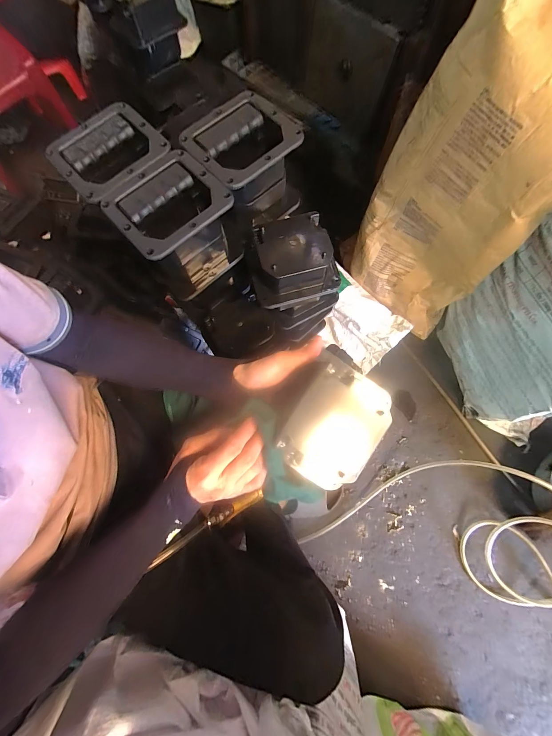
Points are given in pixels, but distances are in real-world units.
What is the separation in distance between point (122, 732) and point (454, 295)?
956 mm

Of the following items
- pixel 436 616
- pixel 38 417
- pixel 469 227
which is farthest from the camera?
pixel 436 616

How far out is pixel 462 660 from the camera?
0.70 m

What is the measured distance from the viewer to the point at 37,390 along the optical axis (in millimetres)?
292

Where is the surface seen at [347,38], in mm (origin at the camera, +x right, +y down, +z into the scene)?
(219, -1007, 857)

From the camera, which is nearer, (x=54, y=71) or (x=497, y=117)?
(x=497, y=117)

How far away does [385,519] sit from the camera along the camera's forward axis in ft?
2.56

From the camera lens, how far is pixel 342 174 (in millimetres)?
1006

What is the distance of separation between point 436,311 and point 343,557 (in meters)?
0.73

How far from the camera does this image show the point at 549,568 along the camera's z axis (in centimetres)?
72.2

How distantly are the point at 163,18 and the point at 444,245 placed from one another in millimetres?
798

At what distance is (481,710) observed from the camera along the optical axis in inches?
26.40

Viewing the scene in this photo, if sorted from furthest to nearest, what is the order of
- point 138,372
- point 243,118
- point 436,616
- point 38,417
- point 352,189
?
1. point 352,189
2. point 436,616
3. point 243,118
4. point 138,372
5. point 38,417

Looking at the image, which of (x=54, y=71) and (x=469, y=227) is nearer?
(x=469, y=227)

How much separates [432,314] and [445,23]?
2.371 feet

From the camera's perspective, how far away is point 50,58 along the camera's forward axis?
40.47 inches

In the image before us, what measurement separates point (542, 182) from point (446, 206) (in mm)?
153

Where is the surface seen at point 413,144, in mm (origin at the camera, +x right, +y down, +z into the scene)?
(269, -436, 548)

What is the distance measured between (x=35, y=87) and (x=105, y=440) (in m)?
1.13

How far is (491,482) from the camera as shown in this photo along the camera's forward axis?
0.81 m

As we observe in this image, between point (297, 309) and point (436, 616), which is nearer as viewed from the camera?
point (297, 309)

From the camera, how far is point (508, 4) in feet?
1.21

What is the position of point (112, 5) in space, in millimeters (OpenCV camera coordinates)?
(-380, -845, 653)
